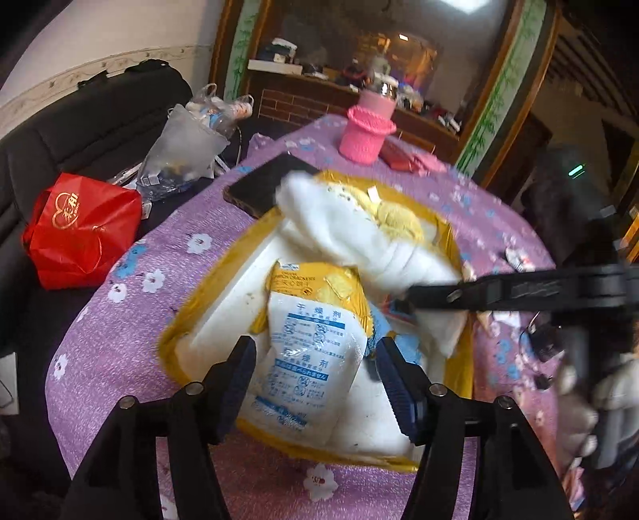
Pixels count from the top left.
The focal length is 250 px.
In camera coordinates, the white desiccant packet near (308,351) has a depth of 0.14 meters.
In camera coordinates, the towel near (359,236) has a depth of 0.16 meters.
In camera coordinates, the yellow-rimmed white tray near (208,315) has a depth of 0.15 meters.
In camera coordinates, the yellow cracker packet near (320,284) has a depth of 0.17 meters.
